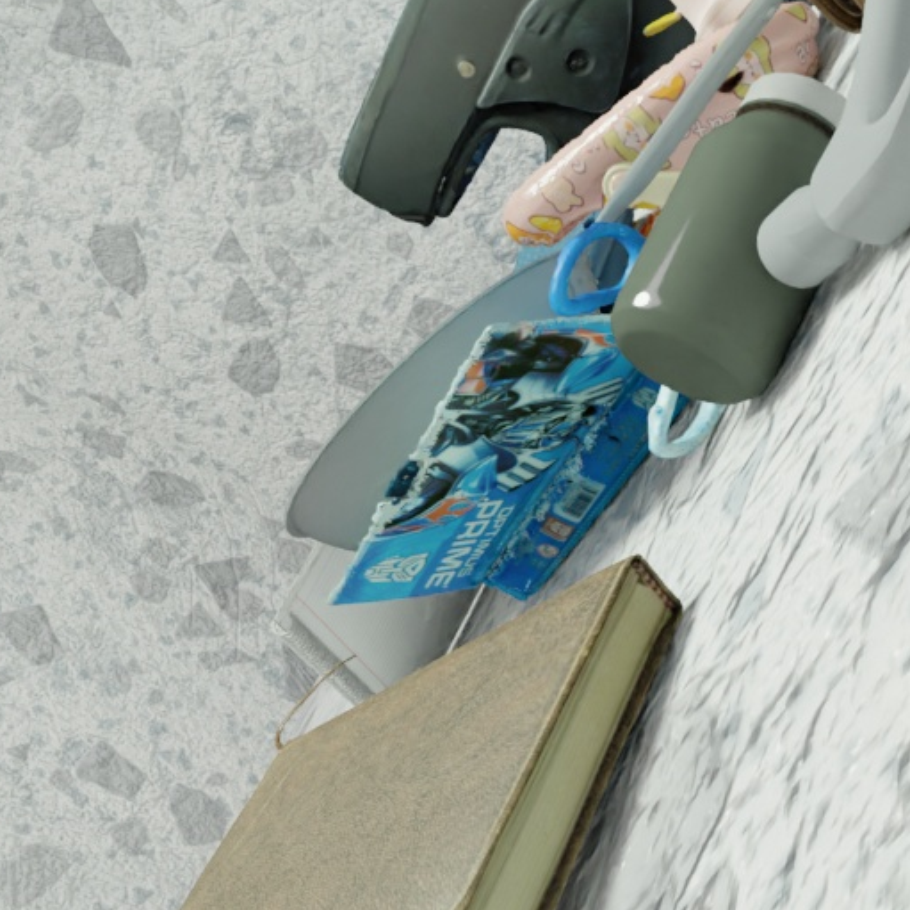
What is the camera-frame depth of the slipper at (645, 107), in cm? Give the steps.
Edge pixels: (519, 244), (808, 5)
Physical size across the view ≈ 19.6 cm
Apparent size = √((808 − 519)² + (244 − 5)²) = 375 px
Focal length ≈ 1630 px
Distance = focal length × physical size ÷ apparent size = 1630 × 19.6 ÷ 375 = 85.2 cm
